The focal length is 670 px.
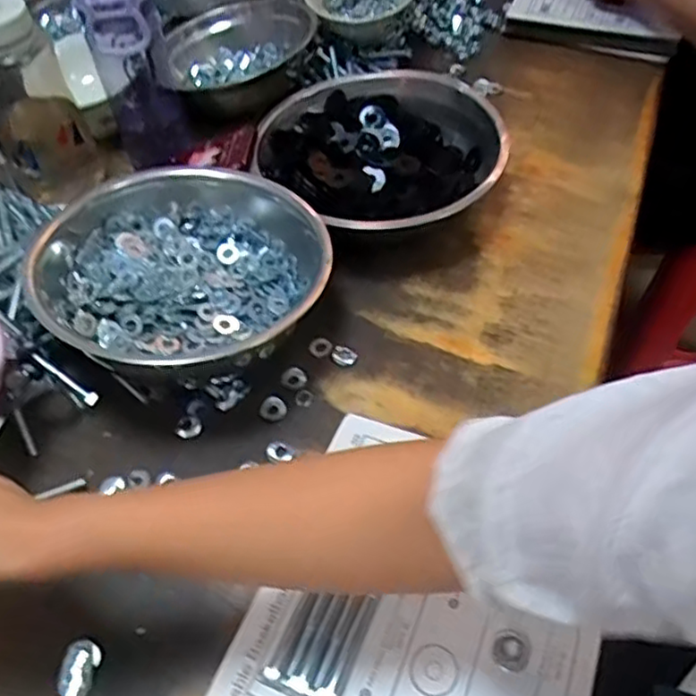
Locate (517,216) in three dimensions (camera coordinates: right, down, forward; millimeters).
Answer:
(180, -140, 713)

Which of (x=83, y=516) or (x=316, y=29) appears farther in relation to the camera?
(x=316, y=29)

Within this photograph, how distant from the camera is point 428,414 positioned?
567mm

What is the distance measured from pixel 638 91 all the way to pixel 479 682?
726 mm

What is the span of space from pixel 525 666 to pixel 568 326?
302 mm

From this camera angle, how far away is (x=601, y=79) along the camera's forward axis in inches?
34.12

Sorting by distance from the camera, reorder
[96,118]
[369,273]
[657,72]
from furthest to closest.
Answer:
[657,72]
[96,118]
[369,273]

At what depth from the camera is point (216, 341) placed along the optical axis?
1.970ft

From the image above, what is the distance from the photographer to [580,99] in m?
0.829

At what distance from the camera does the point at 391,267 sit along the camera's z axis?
662 millimetres

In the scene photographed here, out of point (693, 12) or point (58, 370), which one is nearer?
point (58, 370)

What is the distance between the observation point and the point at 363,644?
0.450 metres

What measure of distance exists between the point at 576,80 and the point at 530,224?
27.9 centimetres

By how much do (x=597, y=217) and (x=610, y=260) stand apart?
0.074m

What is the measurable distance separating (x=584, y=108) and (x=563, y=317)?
0.339 m

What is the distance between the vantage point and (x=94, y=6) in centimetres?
61.8

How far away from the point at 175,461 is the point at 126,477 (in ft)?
0.130

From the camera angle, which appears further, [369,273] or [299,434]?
[369,273]

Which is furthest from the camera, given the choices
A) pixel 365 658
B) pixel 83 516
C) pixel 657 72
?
pixel 657 72

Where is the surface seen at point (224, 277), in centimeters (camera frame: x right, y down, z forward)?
(-11.6, -6.6, 63.6)

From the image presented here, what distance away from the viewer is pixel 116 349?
56.1 centimetres

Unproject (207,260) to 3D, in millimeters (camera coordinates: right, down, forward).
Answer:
(-133, -83, 641)

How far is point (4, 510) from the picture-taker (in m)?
0.340
